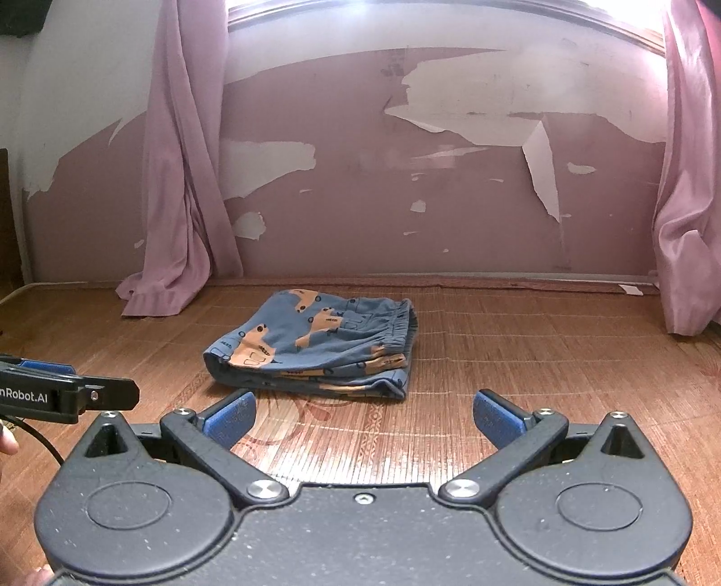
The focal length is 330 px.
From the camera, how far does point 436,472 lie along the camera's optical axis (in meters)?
0.254

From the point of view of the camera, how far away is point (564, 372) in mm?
357

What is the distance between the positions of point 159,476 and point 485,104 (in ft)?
2.193

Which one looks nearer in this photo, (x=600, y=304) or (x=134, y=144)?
(x=600, y=304)

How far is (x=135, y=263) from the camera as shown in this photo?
2.473ft

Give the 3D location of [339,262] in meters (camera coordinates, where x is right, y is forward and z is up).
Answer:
(-0.054, 0.688, 0.117)

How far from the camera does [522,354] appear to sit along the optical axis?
0.397m

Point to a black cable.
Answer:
(44,442)

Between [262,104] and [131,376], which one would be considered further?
[262,104]

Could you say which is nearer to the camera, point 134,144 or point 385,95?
point 385,95

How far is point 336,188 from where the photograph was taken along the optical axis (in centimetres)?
63.4

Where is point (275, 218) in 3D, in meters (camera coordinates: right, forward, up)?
(-0.190, 0.679, 0.211)

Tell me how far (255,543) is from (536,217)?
65.6cm

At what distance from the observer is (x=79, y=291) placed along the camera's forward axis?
731 mm

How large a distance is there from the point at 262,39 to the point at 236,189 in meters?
0.353

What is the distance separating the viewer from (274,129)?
1.982 feet

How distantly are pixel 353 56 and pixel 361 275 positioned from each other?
0.451 metres

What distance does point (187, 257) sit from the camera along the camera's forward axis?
61.1 centimetres
